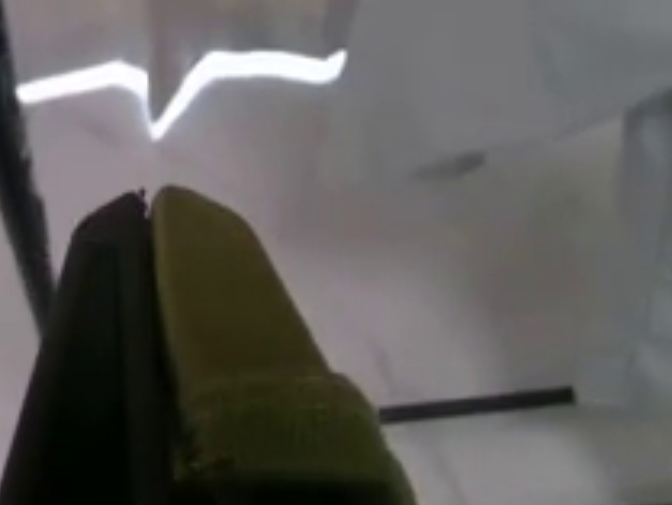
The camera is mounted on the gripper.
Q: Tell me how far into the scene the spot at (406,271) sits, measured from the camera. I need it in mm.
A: Approx. 1330 mm
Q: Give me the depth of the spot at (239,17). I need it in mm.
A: Approx. 1488 mm
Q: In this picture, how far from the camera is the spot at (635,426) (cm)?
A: Approx. 123.9 cm
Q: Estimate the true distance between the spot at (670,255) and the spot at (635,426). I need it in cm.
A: Approx. 48.1 cm
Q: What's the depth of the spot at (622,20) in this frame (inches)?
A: Approx. 25.9 in
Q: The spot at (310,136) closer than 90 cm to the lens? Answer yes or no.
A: No
